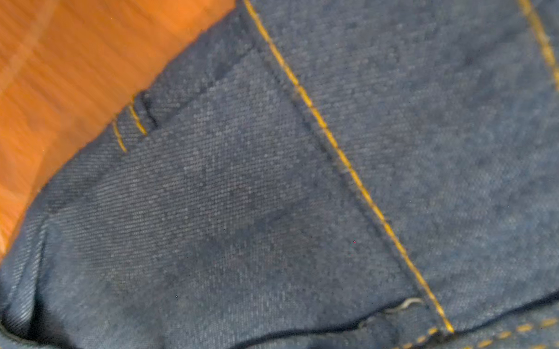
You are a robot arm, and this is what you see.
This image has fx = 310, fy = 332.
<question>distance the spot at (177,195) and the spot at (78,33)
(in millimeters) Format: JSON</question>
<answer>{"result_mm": 49}</answer>
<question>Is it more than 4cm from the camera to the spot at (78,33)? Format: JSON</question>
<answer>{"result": true}</answer>
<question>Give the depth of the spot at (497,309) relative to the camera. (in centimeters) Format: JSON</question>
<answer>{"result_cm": 8.6}</answer>
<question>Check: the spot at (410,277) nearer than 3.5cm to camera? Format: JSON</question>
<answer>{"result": false}</answer>
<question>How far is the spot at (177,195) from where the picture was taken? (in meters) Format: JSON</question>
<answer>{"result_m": 0.085}</answer>
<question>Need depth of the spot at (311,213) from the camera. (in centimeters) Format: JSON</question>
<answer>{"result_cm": 8.6}</answer>
